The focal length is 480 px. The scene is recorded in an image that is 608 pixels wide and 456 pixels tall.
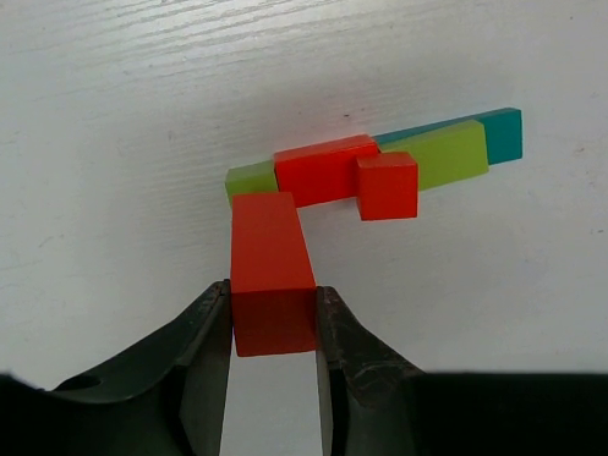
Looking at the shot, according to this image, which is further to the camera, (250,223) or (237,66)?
(237,66)

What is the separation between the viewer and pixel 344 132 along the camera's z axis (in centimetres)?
25.1

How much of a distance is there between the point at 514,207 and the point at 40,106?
0.840 feet

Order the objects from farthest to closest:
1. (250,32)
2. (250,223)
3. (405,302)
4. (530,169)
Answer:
(405,302) → (530,169) → (250,32) → (250,223)

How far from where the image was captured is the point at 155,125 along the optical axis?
0.242 meters

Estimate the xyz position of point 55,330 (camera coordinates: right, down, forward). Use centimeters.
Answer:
(-14.8, 6.1, 27.9)

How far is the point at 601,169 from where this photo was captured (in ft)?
0.880

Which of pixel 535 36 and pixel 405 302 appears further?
pixel 405 302

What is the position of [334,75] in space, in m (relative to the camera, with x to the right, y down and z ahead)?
(0.015, -0.076, 0.240)

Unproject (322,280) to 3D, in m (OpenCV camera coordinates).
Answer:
(0.011, 0.031, 0.280)

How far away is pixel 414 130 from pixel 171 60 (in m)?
0.125

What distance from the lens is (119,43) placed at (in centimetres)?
22.8

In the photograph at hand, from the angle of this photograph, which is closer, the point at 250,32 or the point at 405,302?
the point at 250,32

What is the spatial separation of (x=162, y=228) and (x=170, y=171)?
0.106 feet

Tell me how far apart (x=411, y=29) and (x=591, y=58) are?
3.72 inches

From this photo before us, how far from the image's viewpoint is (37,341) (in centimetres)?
28.1

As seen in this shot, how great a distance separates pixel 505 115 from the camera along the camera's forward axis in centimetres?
24.1

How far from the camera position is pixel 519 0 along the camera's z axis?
0.770 ft

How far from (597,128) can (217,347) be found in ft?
0.832

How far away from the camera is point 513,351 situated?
30.8 centimetres

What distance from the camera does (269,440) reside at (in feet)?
0.157

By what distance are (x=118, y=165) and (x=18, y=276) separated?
0.296 ft

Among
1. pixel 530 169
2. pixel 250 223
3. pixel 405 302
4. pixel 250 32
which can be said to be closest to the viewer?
pixel 250 223
